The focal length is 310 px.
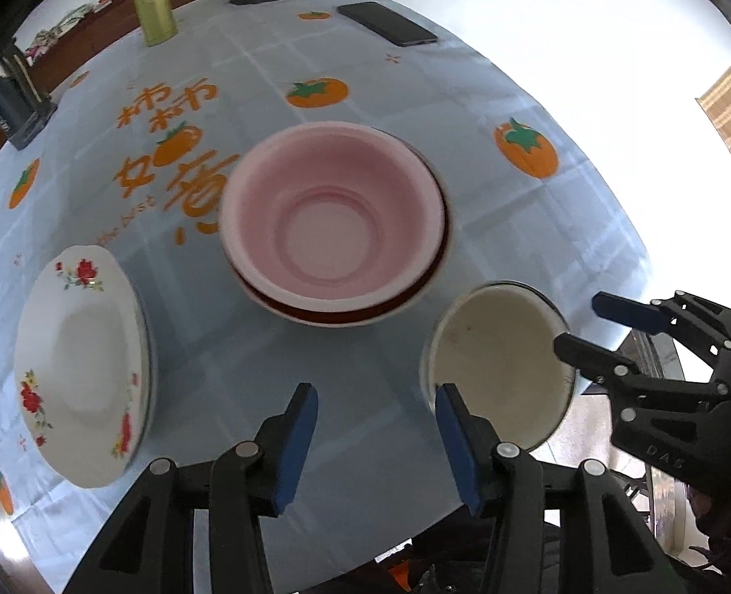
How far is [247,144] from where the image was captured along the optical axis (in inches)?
9.10

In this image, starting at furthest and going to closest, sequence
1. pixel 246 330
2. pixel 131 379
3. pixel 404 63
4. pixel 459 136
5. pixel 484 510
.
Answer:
pixel 404 63 > pixel 459 136 > pixel 246 330 > pixel 131 379 > pixel 484 510

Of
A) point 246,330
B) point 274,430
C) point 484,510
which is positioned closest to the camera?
point 484,510

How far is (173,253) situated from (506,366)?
26.7 cm

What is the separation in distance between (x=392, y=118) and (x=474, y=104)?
10.6 centimetres

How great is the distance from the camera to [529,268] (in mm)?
227

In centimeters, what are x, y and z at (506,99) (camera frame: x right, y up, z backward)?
(17.0, 24.6, -28.6)

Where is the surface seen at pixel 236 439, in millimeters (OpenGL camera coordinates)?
(-87, -94, -174)

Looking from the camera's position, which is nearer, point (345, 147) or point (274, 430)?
point (274, 430)

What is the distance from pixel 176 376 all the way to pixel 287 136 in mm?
174

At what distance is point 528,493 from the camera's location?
0.178ft

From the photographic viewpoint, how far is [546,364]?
17.6 centimetres

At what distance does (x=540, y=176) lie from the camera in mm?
257

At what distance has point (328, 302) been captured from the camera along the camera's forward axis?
0.141m

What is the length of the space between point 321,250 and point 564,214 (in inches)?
9.32

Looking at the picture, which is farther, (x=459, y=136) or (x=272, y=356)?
(x=459, y=136)

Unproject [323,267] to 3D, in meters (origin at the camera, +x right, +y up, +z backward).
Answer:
(-0.027, 0.019, -0.195)

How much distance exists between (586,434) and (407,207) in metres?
1.387

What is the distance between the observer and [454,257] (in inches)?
8.70

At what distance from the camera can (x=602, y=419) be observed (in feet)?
3.253

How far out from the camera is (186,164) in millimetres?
221

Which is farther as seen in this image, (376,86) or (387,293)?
(376,86)

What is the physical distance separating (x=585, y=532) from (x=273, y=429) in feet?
0.308
